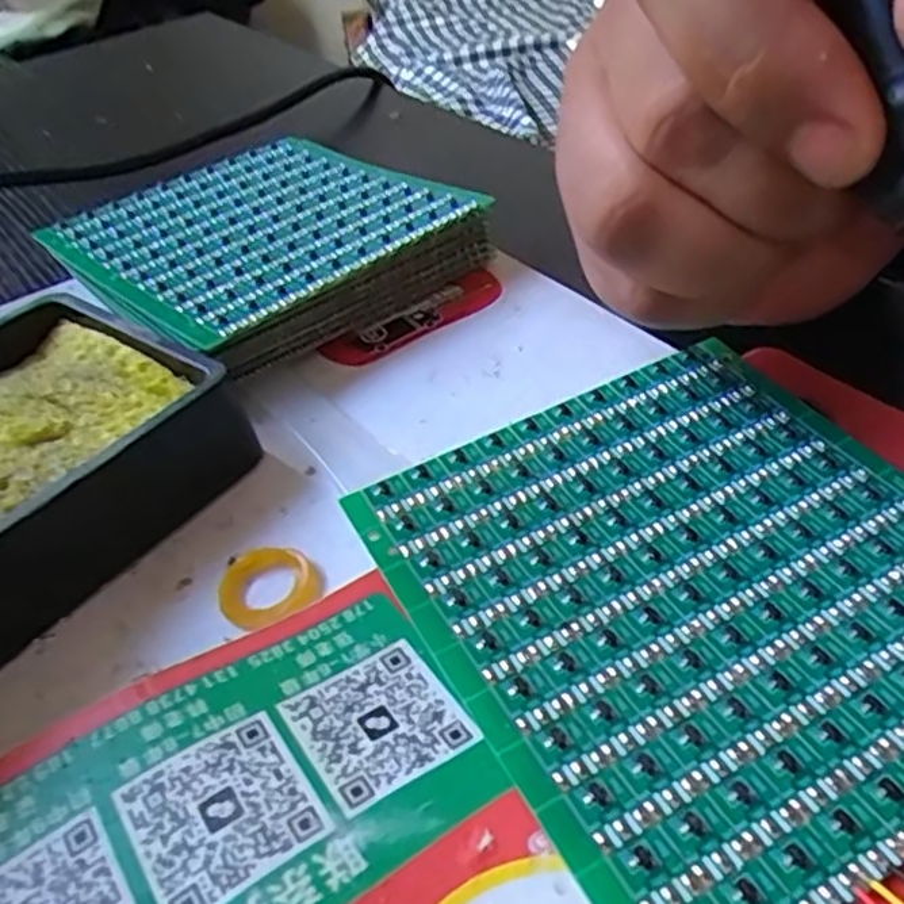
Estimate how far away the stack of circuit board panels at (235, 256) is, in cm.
24.2
